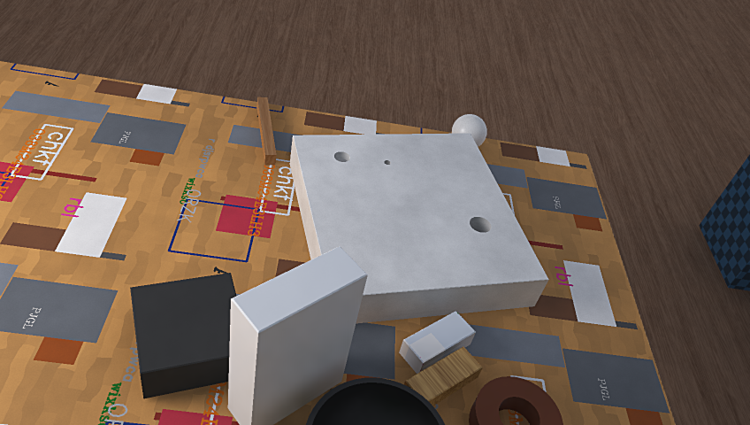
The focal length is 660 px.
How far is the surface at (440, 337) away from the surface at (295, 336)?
6.3 inches
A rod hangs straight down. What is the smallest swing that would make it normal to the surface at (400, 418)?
52°
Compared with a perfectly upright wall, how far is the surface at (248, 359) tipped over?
0°
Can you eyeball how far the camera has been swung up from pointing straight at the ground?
47°
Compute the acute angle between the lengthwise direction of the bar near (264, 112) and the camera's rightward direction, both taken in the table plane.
78°
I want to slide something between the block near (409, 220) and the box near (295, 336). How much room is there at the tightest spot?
1.1 inches
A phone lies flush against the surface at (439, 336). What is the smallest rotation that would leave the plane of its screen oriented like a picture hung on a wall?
90°
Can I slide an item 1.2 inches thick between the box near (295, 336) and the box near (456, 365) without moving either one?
Yes
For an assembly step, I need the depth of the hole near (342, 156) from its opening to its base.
0.3 inches
